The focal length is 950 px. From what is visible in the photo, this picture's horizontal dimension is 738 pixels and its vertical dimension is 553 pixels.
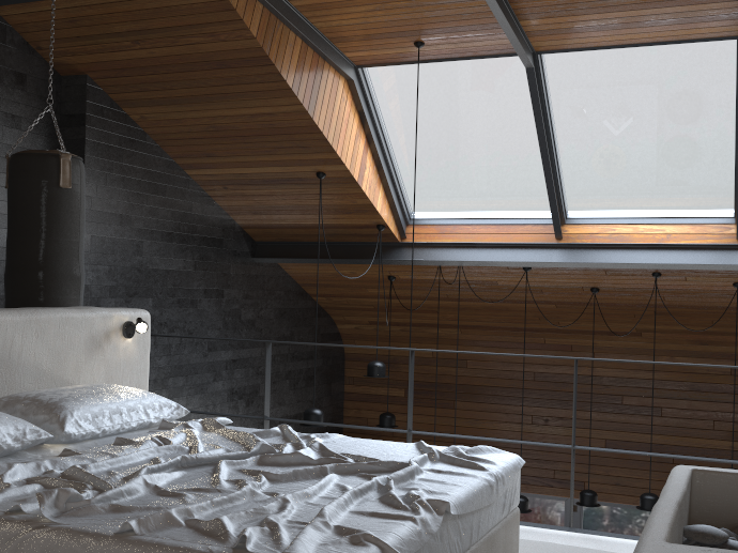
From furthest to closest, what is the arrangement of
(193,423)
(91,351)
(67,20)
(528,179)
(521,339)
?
(521,339) → (528,179) → (67,20) → (91,351) → (193,423)

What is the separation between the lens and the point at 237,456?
3216mm

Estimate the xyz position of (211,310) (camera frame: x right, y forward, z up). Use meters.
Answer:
(-1.32, 7.84, -0.29)

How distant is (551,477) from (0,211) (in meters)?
6.21

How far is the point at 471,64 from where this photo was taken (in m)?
6.81

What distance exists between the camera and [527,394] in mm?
9824

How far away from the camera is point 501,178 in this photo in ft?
24.8

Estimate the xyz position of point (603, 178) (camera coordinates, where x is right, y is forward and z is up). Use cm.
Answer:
(177, 730, 74)

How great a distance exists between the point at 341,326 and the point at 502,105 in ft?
13.0

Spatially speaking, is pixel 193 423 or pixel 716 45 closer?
pixel 193 423

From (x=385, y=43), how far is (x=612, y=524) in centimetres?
592

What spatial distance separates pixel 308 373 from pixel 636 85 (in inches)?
179

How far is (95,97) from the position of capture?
20.9 ft

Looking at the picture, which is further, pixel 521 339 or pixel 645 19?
pixel 521 339

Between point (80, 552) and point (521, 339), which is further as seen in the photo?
point (521, 339)

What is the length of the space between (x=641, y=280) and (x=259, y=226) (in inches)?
128

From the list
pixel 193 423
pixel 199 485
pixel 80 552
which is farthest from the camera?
pixel 193 423

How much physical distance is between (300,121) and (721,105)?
2.84 m

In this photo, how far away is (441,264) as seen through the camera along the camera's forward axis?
7.92 meters

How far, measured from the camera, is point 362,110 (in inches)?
279

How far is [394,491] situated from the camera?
8.86 ft

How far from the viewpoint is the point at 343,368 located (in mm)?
10541

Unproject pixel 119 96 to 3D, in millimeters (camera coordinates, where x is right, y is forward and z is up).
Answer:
(-1726, 6493, 1242)
